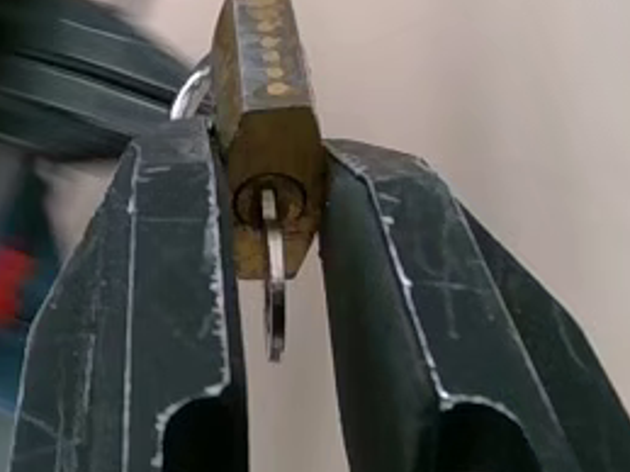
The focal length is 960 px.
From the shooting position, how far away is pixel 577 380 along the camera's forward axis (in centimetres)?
6.9

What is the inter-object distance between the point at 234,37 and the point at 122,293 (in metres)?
0.045

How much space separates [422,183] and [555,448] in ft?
0.088

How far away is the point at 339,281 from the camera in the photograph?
85 mm

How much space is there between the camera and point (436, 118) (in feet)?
0.919

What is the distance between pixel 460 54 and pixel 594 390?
0.227m

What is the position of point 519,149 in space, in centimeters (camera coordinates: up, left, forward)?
(2.3, -5.3, 25.8)

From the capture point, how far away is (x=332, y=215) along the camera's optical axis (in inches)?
3.61

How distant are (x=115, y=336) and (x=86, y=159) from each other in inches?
4.84

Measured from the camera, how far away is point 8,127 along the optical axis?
18.7 cm

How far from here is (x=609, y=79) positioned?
0.250 meters

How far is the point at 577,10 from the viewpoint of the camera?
0.868 feet

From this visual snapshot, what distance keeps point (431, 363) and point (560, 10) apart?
222 mm

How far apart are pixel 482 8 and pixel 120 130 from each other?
0.148 m

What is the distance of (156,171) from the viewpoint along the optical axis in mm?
87

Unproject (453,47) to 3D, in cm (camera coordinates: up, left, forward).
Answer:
(5.7, -4.1, 28.8)

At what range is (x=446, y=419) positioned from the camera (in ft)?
0.214

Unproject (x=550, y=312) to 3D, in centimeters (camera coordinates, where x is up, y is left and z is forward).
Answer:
(-0.5, -1.7, 7.3)
